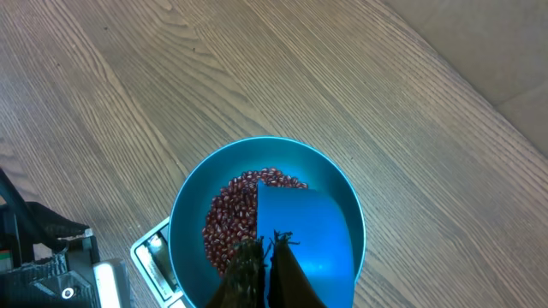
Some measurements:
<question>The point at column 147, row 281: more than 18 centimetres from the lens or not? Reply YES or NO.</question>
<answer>YES</answer>
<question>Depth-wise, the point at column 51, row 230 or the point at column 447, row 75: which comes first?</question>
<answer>The point at column 51, row 230</answer>
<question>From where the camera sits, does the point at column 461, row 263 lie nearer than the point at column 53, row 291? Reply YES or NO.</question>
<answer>NO</answer>
